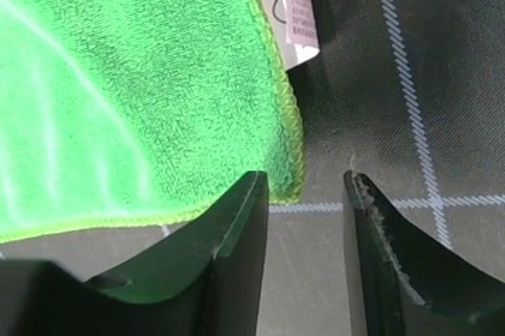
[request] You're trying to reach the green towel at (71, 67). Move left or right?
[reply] left
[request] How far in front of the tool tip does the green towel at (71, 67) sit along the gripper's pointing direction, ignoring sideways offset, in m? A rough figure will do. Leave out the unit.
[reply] 0.05
